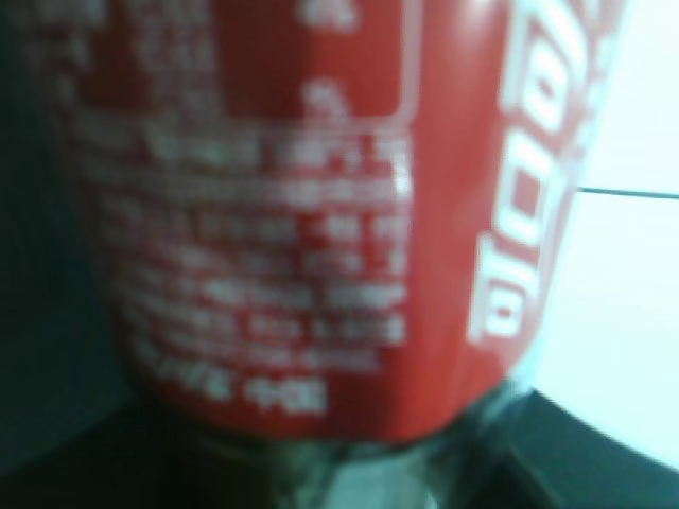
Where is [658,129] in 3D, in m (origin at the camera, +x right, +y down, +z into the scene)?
(0.233, -0.078, 0.387)

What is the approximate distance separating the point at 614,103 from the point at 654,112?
0.028 meters

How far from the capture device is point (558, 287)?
0.425 metres

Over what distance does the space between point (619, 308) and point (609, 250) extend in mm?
46

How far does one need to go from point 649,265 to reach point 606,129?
0.109 metres

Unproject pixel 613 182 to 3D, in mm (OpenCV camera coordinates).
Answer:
(208, -40, 401)

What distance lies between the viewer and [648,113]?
38.8cm

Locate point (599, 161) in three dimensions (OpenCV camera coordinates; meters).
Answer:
(0.198, -0.057, 0.403)

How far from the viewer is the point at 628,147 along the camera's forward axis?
1.295 ft

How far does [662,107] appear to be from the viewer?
384mm

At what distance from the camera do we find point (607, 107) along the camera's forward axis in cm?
39.6

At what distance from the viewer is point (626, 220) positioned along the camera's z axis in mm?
401

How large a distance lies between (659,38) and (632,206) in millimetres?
122

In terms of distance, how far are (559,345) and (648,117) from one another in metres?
0.189

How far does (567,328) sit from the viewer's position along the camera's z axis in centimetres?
42.5

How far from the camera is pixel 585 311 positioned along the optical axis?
418mm

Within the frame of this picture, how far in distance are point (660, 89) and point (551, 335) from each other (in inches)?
8.05

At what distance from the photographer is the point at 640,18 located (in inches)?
15.00
